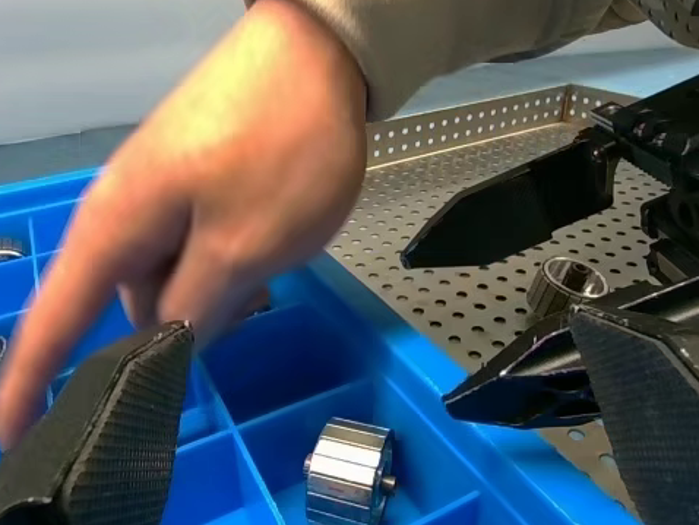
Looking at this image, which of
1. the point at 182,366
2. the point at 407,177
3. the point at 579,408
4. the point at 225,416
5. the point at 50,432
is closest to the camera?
the point at 50,432

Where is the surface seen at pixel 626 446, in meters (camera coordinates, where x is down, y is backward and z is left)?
(0.029, -0.090, -0.043)

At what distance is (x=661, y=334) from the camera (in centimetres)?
8.2

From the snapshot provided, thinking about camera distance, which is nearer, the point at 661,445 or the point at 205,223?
the point at 661,445

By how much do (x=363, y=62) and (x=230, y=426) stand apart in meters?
0.12

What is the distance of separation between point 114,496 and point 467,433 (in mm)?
109

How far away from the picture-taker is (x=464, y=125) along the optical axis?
550 mm

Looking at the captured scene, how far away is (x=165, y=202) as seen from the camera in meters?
0.15

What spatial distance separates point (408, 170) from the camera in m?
0.50

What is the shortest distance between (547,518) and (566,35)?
15.6 cm

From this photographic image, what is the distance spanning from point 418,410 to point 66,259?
0.370 feet

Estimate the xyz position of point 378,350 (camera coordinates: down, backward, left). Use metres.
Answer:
(0.030, -0.194, -0.010)

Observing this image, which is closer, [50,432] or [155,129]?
[50,432]

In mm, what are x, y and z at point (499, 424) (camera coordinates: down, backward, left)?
(41, -145, -37)

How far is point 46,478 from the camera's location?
2.40 inches

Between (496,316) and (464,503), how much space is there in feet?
0.51

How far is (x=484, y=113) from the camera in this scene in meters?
0.56

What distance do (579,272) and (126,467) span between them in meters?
0.28

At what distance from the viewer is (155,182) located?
0.15 m

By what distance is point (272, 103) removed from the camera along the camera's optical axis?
153mm

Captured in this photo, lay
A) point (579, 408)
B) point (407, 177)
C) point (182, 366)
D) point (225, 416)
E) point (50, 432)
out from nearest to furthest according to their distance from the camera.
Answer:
point (50, 432) < point (182, 366) < point (579, 408) < point (225, 416) < point (407, 177)

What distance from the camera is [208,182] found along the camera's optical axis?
5.93 inches

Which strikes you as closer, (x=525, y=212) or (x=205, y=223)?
(x=205, y=223)
